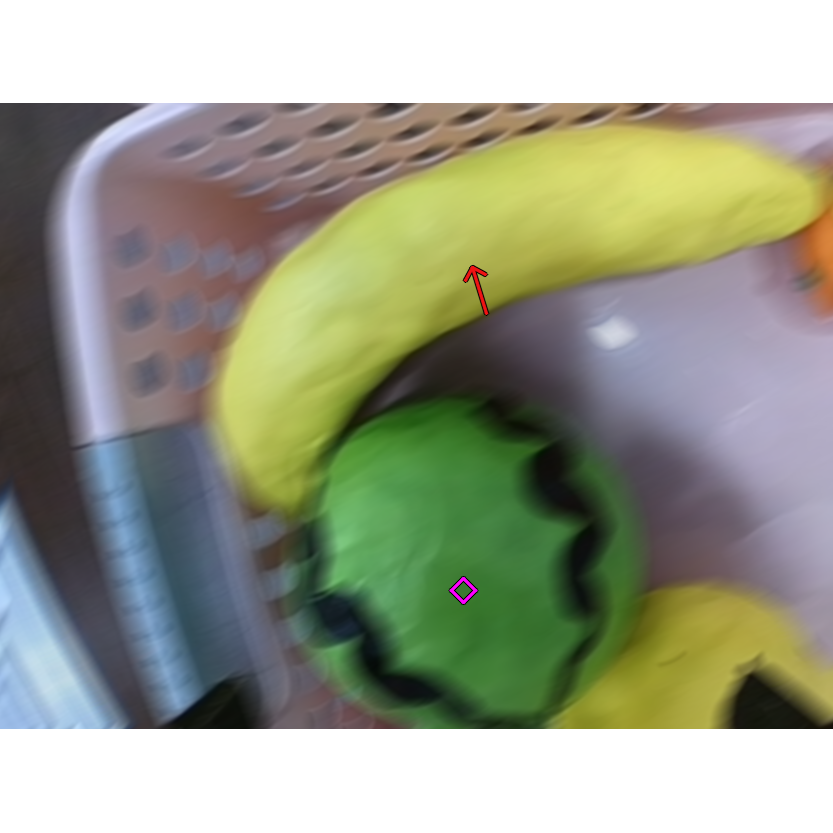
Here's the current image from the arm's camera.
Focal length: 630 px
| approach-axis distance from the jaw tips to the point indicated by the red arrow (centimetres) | 4.8 |
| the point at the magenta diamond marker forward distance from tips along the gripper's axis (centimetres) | 2.1 |
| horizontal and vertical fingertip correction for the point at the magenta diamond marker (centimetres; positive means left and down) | +0.5, -1.0 |
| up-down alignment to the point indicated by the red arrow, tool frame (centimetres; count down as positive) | -6.1 |
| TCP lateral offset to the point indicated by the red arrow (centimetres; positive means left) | +0.3 |
